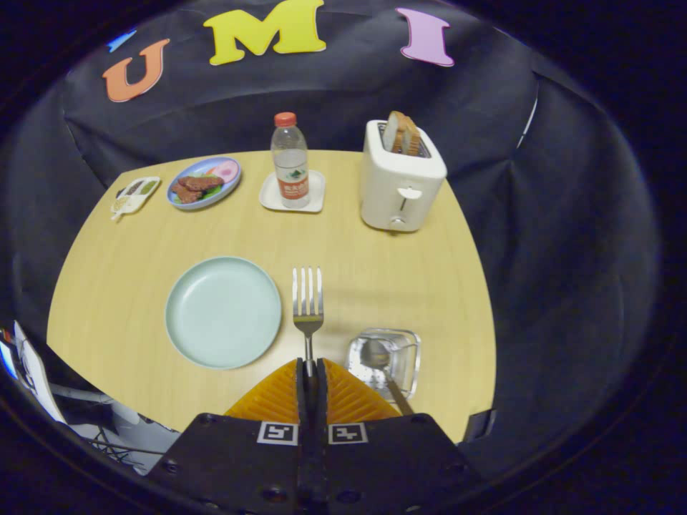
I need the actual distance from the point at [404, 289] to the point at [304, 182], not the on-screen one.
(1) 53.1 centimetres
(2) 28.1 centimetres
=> 2
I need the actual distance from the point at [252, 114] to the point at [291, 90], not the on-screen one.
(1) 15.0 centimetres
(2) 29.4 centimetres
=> 1
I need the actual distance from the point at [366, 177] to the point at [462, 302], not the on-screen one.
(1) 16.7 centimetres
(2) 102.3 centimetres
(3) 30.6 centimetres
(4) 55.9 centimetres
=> 3
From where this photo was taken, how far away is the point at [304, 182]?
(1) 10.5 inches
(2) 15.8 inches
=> 2
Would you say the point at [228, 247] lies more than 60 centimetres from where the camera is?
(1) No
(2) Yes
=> 1
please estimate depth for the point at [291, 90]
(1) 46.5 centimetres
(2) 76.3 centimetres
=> 1
